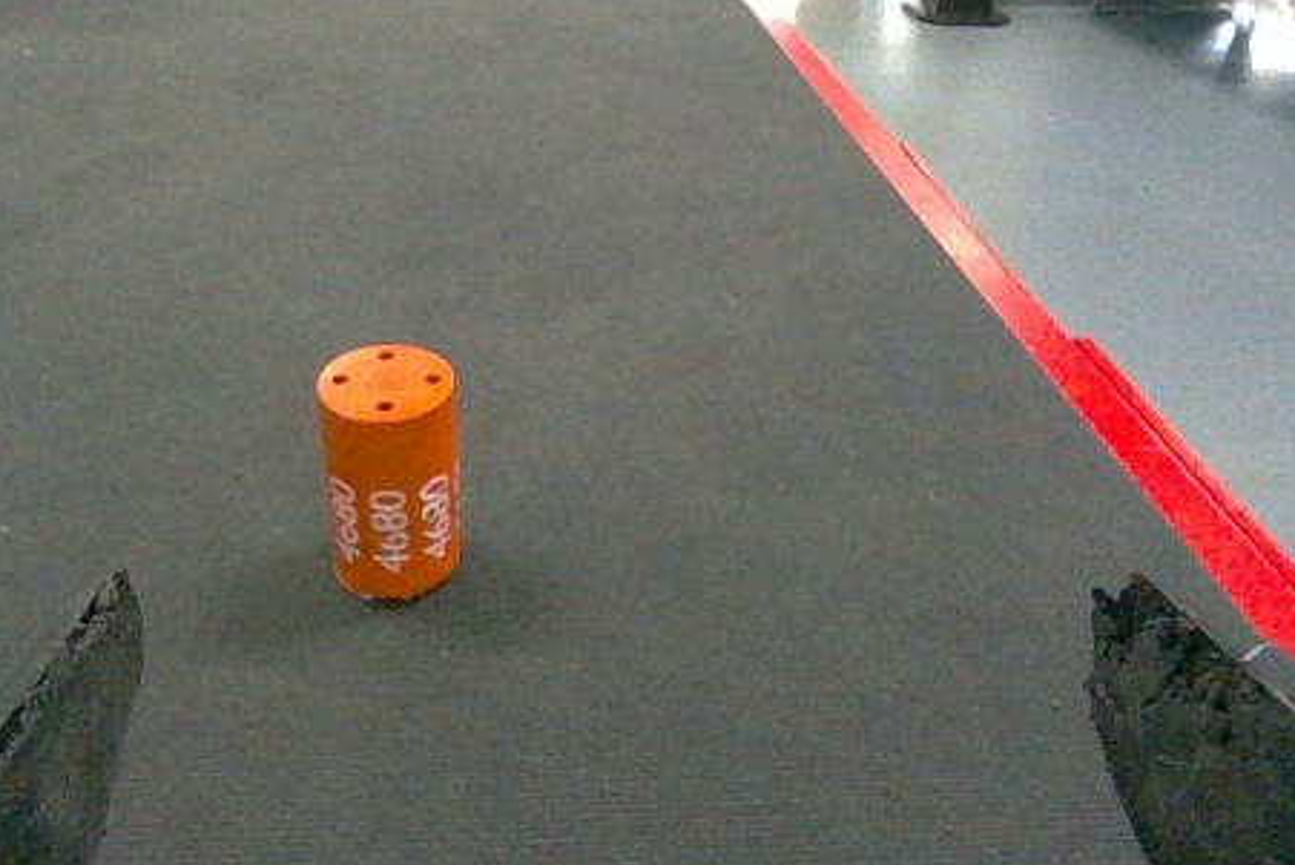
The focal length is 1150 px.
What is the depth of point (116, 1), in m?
1.11
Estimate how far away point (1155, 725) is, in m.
0.09
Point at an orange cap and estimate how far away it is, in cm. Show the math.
Position in the image: (389, 469)
Endpoints: (385, 343), (397, 601)
Span in pixels = √((397 − 385)² + (601 − 343)²) = 258 px
Physical span ≈ 8.8 cm
Depth = focal length × physical span ÷ span in pixels = 1150 × 8.8 ÷ 258 = 39.2 cm
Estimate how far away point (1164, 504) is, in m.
0.44
